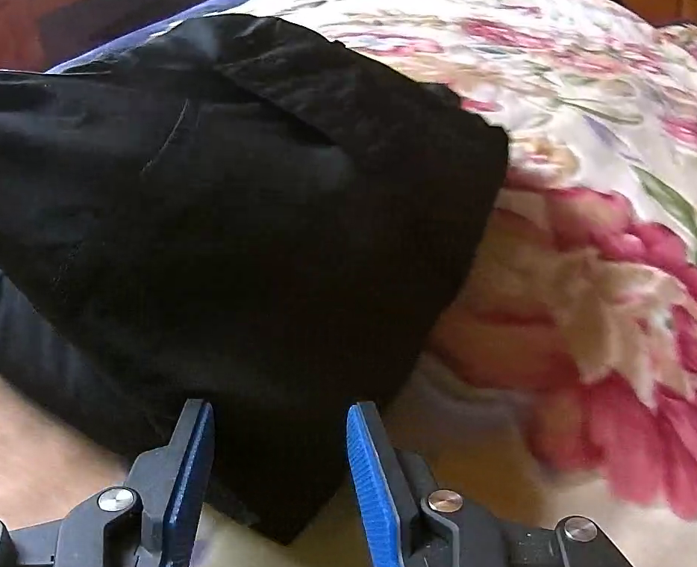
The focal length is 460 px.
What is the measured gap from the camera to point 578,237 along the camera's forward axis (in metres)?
0.301

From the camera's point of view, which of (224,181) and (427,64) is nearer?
(224,181)

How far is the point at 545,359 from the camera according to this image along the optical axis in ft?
0.734

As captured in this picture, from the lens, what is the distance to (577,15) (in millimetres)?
1015

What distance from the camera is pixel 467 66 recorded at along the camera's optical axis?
56.7 centimetres

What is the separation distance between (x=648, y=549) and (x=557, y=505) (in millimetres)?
53

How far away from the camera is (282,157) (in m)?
0.171

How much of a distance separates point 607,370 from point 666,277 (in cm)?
11.9

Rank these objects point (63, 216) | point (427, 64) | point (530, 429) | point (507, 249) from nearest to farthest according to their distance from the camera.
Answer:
point (63, 216), point (530, 429), point (507, 249), point (427, 64)

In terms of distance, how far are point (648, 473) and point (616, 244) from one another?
0.178 m

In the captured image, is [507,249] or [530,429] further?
[507,249]

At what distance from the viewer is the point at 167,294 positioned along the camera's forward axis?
138 mm

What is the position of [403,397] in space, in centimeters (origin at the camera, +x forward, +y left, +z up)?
(20.5, -2.5, -5.0)

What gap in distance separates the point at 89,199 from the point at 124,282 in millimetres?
31

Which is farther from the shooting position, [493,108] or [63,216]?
[493,108]

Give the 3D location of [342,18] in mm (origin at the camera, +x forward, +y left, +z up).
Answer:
(755, -3, 475)

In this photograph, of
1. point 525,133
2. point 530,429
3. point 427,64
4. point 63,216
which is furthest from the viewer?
point 427,64

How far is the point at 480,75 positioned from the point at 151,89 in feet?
1.594

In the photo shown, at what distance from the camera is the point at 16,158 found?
0.422ft

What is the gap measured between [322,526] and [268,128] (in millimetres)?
154

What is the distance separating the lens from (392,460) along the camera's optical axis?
9.0cm

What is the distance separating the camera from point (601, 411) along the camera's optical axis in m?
0.201

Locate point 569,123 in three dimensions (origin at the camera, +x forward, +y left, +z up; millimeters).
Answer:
(438, -236, 166)
